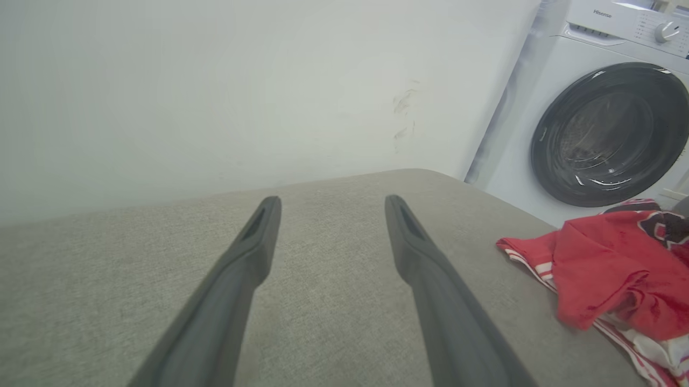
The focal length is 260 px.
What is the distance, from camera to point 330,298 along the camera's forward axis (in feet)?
0.652

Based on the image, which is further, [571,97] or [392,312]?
[571,97]

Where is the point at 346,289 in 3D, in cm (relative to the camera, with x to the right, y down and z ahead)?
(0.3, 8.5, 21.0)

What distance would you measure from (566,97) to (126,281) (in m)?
1.098

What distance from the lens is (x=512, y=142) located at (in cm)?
89.9

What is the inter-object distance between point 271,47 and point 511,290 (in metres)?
0.488

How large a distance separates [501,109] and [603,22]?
1.130 feet

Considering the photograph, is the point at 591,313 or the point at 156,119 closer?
the point at 591,313

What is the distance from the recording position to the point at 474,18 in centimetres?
68.9

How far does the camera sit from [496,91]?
2.929 ft

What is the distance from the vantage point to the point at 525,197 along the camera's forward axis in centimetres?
96.4

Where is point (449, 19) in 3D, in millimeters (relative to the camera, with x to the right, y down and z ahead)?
(270, -415, 647)

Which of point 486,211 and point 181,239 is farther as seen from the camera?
point 486,211

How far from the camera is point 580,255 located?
26.9cm

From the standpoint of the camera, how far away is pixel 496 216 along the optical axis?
0.403 m

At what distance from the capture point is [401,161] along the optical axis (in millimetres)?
788

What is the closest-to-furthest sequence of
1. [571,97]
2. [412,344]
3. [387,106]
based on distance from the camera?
1. [412,344]
2. [387,106]
3. [571,97]

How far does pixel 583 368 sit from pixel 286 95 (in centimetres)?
53.2

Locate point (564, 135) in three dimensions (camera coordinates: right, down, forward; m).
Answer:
(0.745, -0.162, 0.852)

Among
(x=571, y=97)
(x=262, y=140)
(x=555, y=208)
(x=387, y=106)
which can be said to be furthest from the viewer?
(x=555, y=208)

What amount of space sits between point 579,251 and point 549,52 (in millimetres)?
794

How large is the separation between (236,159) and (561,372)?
1.693 feet

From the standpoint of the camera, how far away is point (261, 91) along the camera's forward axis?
0.472 meters
